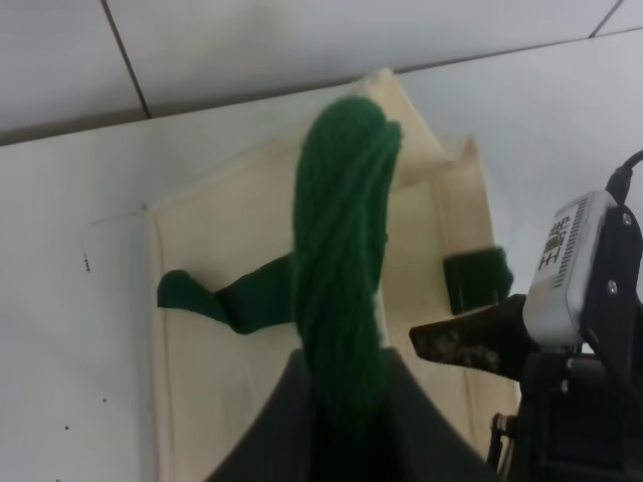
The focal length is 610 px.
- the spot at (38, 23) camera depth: 391 millimeters
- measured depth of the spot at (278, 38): 459 millimeters
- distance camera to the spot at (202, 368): 439 millimeters
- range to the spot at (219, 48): 456 millimeters
